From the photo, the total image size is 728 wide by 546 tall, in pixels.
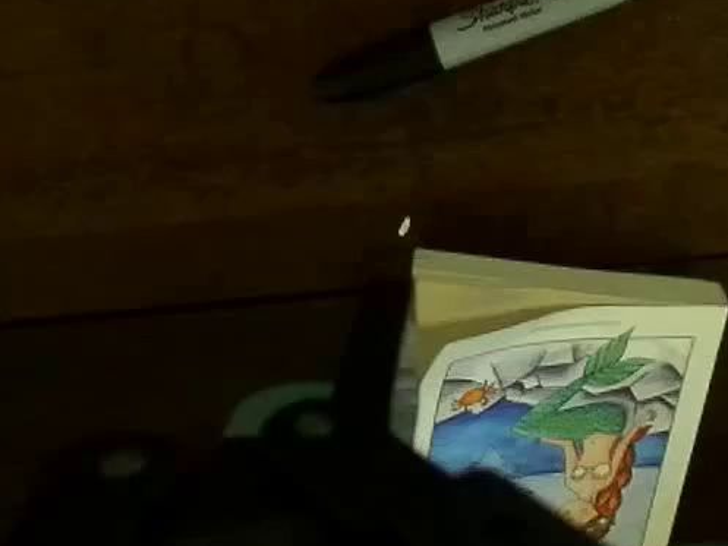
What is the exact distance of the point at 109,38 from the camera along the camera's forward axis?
0.47 meters

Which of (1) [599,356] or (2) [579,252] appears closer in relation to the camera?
(1) [599,356]

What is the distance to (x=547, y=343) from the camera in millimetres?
414

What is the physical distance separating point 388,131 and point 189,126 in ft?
0.28

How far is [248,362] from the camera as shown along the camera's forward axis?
1.727 feet

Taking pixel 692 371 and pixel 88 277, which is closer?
pixel 692 371

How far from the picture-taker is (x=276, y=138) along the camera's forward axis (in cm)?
47.6

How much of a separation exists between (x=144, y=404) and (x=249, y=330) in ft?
0.22

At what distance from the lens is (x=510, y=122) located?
1.508 feet

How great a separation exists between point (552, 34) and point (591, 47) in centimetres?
1.7

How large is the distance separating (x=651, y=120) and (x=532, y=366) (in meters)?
0.12

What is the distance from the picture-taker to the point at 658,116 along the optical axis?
17.74 inches

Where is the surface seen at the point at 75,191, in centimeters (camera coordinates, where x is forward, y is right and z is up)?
(49.9, -12.7, 3.8)

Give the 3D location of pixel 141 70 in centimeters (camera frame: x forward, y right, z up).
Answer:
(47.0, -9.4, 8.7)

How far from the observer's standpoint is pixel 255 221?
1.623 feet

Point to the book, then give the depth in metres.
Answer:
(577,372), 0.426 metres

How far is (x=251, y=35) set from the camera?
1.497 feet

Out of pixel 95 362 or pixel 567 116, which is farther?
pixel 95 362
